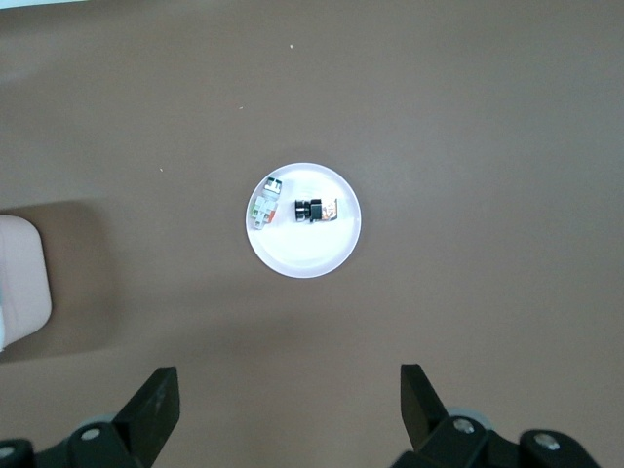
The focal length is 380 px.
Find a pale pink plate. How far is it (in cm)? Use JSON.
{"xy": [303, 256], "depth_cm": 62.4}
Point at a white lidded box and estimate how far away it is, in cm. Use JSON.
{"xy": [19, 283], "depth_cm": 55.2}
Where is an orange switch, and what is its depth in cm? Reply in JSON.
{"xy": [314, 210], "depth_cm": 59.8}
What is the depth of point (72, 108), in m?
0.624
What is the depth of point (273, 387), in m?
0.634
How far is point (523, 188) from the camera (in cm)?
61.3
